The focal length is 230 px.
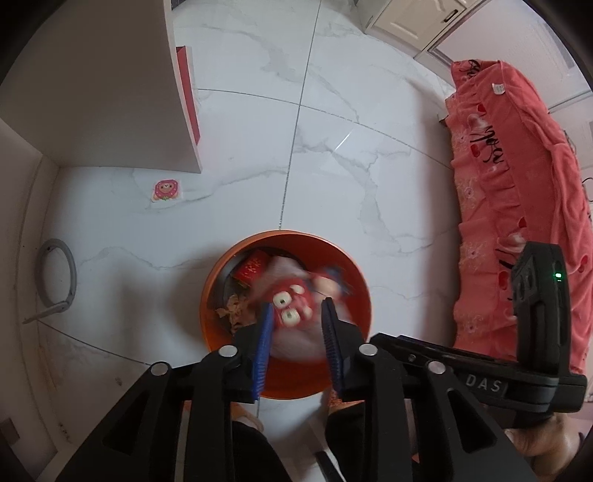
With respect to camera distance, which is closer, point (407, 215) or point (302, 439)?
point (302, 439)

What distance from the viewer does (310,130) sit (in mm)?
596

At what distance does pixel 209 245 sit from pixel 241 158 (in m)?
0.236

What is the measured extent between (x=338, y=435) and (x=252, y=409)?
236 mm

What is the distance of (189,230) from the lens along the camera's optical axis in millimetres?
496

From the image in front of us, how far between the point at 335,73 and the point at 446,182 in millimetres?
608

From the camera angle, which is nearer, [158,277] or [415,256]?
[158,277]

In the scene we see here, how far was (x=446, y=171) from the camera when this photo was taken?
74.3 cm

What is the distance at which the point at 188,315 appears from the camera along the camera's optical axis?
0.480 m

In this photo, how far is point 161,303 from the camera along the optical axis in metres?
0.465

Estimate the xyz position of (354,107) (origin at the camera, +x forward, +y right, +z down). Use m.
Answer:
(0.650, 0.207, -0.512)

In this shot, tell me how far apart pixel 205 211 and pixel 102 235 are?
30.0cm

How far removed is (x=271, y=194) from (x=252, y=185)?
2.09 inches

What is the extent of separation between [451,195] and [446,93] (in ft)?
2.577

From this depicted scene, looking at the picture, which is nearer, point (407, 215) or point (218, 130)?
point (218, 130)

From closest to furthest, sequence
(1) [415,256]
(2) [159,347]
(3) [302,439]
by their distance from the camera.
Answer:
(2) [159,347], (3) [302,439], (1) [415,256]

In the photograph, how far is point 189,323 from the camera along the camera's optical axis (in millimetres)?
479

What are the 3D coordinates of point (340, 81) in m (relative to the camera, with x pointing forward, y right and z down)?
(0.651, 0.168, -0.645)

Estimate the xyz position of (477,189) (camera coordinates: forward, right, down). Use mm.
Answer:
(559, 616, -222)

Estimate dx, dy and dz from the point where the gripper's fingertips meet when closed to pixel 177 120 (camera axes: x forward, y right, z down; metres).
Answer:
(0.164, -0.195, -0.259)

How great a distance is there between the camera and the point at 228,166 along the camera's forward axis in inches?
20.92

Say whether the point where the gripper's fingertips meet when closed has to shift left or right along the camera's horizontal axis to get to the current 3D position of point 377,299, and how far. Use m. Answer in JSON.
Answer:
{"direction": "right", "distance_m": 0.233}

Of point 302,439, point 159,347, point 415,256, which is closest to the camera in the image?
point 159,347

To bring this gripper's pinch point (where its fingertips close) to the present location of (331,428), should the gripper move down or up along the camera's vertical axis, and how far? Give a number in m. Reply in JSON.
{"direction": "down", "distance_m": 0.379}

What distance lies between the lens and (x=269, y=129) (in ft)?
1.857

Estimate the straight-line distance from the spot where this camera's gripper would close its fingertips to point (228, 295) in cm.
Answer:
39.0

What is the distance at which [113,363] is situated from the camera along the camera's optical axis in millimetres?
410
